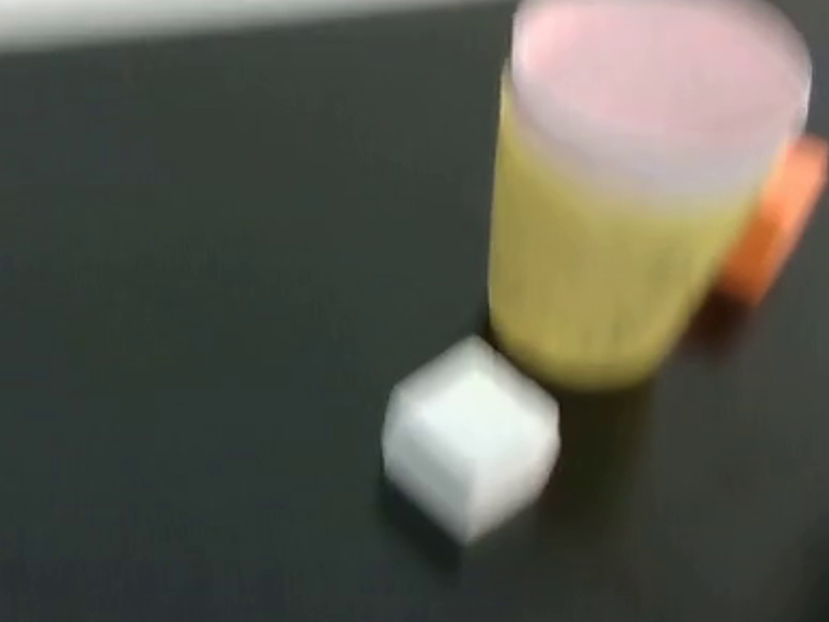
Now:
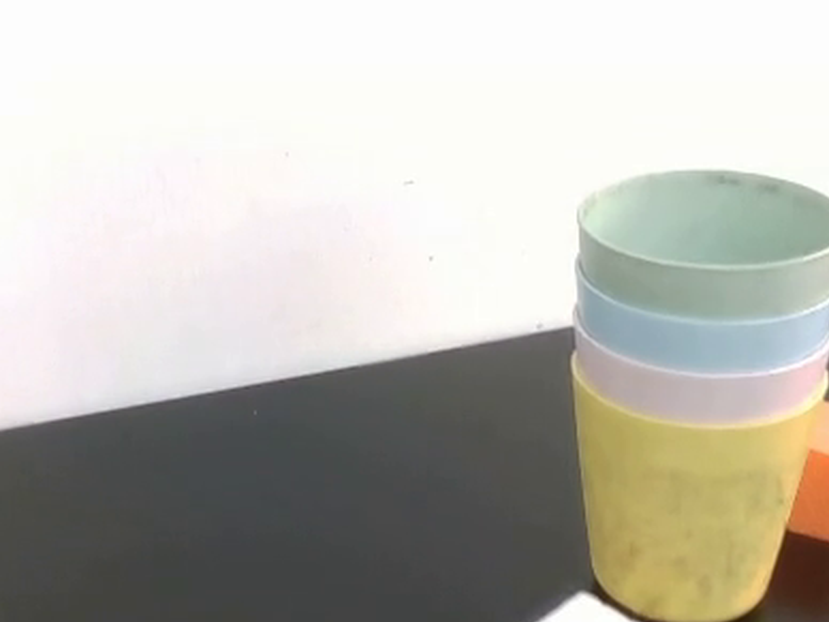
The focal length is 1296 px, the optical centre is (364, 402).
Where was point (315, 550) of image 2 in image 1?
[191, 242]
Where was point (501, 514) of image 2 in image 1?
[400, 219]
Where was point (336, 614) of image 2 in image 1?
[209, 327]
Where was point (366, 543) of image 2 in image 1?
[249, 240]
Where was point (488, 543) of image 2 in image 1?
[382, 256]
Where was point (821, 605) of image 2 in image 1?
[718, 372]
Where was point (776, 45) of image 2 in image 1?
out of view
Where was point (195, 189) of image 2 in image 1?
out of view
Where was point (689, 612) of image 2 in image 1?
[583, 374]
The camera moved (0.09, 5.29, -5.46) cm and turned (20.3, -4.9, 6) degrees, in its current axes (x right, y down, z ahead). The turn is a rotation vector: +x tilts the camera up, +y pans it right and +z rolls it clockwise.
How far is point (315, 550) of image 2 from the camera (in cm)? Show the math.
Same point in image 1: (191, 242)
Lens distortion: small
Without the rotation = (191, 242) rotated by (-20.3, 4.9, -6) degrees = (310, 720)
Shift in y = 720 − 550 = 170 px
Pixels from centre = 720 − 402 = 318 px
Depth = (focal length × move down − pixels from centre × move ahead) ÷ shift = (1296 × 5.29 − 318 × (-5.46)) ÷ 170 = (6855.84 − (-1736.28)) ÷ 170 = 8592.12 ÷ 170 = 50.5 cm
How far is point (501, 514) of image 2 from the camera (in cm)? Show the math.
Same point in image 1: (400, 219)
Lens distortion: small
Without the rotation = (400, 219) rotated by (-20.3, 4.9, -6) degrees = (518, 675)
Shift in y = 675 − 514 = 161 px
Pixels from centre = 675 − 402 = 273 px
Depth = (focal length × move down − pixels from centre × move ahead) ÷ shift = (1296 × 5.29 − 273 × (-5.46)) ÷ 161 = (6855.84 − (-1490.58)) ÷ 161 = 8346.42 ÷ 161 = 51.8 cm
